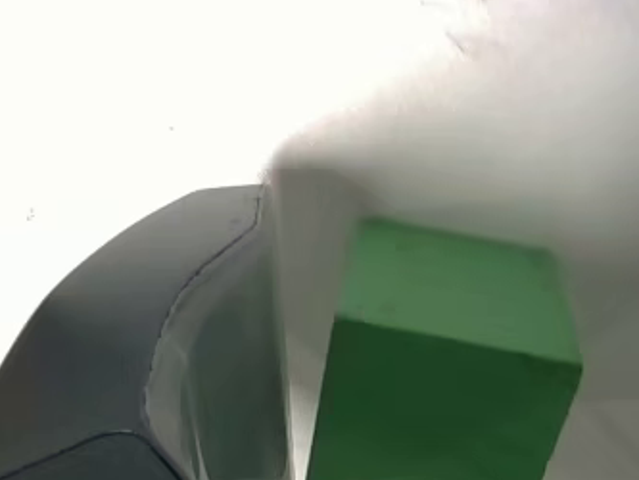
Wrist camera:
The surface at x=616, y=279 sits 15 centimeters from the camera.
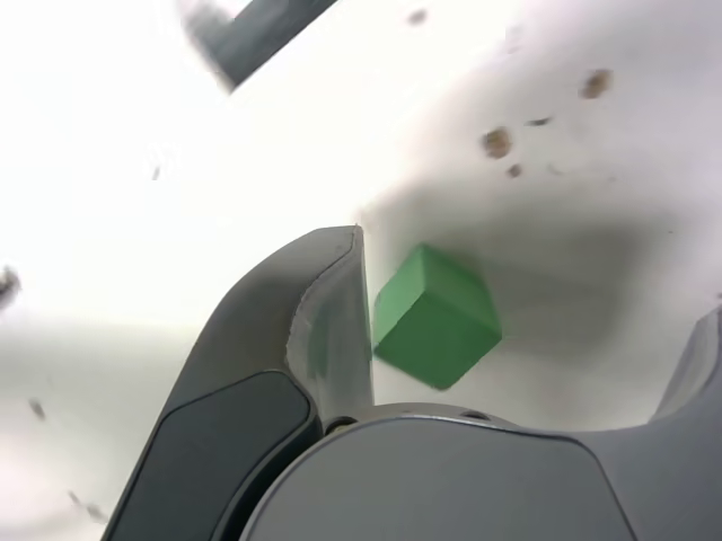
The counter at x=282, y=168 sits 19 centimeters from the camera.
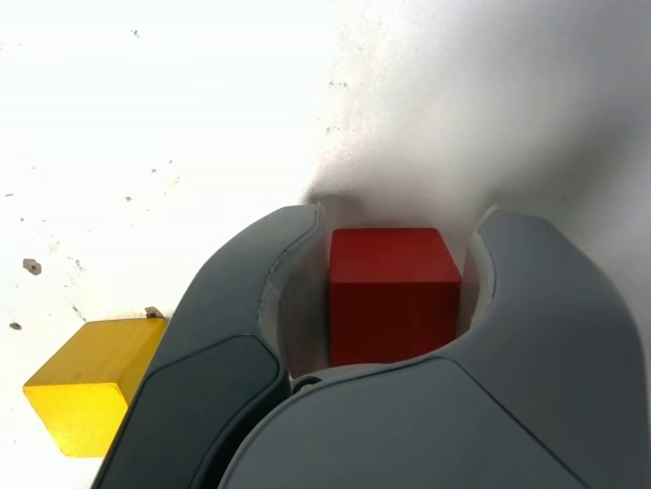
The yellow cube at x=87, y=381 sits 15 centimeters from the camera.
